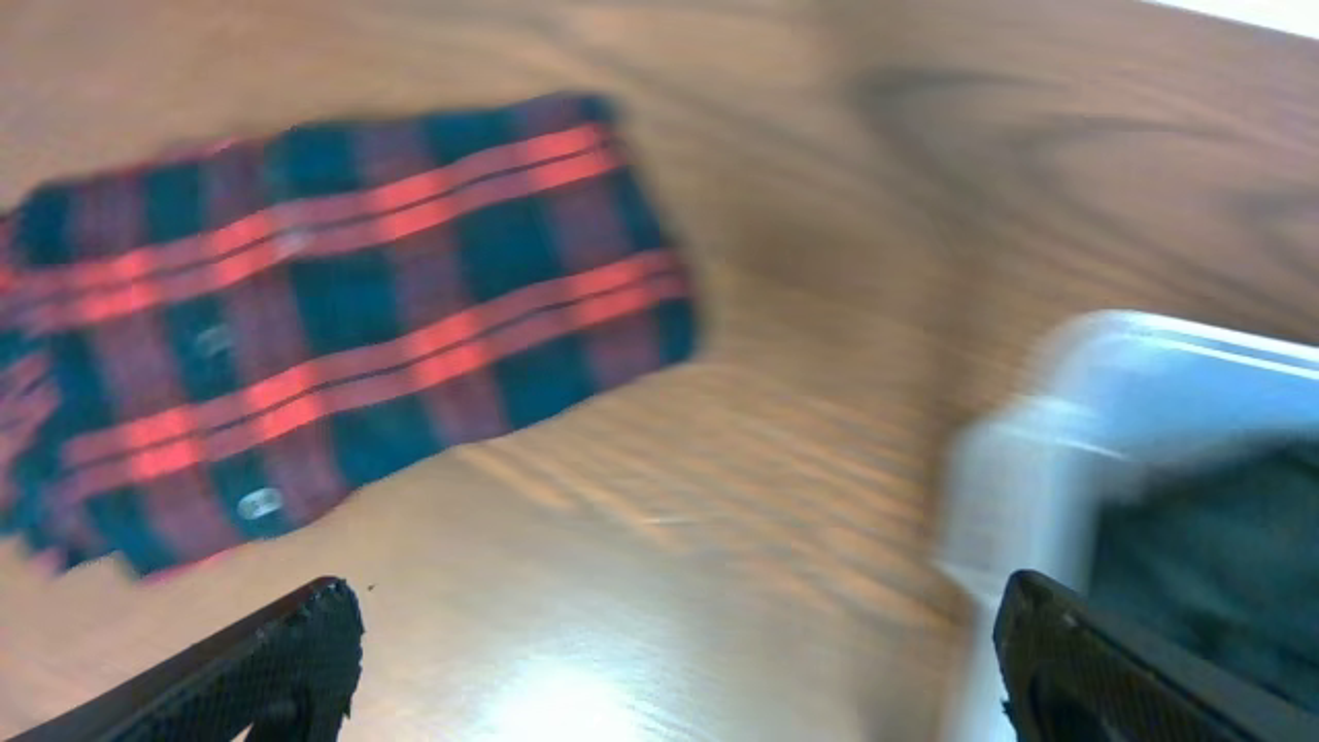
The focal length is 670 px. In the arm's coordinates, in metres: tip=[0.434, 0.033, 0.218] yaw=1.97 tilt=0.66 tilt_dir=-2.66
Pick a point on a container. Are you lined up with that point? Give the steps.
Container: at (1157, 388)
Going straight down, the gripper lands at: (689, 538)
Gap right in the image: about 0.214 m
Gap up in the image: about 0.070 m
Image right, in the arm's axes = (cos(yaw), sin(yaw)) = (cos(1.97), sin(1.97)) = (-0.389, 0.921)
Image up, in the arm's axes = (-sin(yaw), cos(yaw)) = (-0.921, -0.389)
Move = gap right * image right + gap up * image up = 0.214 * (-0.389, 0.921) + 0.070 * (-0.921, -0.389) = (-0.148, 0.170) m
Goal = tip + move = (0.434, 0.033) + (-0.148, 0.170) = (0.286, 0.203) m
Length of the move = sqrt((-0.148)^2 + 0.170^2) = 0.225 m
Lined up (within 0.02 m)? 0.225 >= 0.02, so no
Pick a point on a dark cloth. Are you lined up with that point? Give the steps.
Dark cloth: at (322, 299)
Going straight down, the gripper lands at: (689, 538)
Gap right in the image: about -0.174 m
Gap up in the image: about 0.108 m
Image right, in the arm's axes = (cos(yaw), sin(yaw)) = (cos(1.97), sin(1.97)) = (-0.389, 0.921)
Image up, in the arm's axes = (-sin(yaw), cos(yaw)) = (-0.921, -0.389)
Move = gap right * image right + gap up * image up = -0.174 * (-0.389, 0.921) + 0.108 * (-0.921, -0.389) = (-0.032, -0.202) m
Goal = tip + move = (0.434, 0.033) + (-0.032, -0.202) = (0.402, -0.169) m
Length of the move = sqrt((-0.032)^2 + (-0.202)^2) = 0.205 m
Lined up (within 0.02 m)? 0.205 >= 0.02, so no
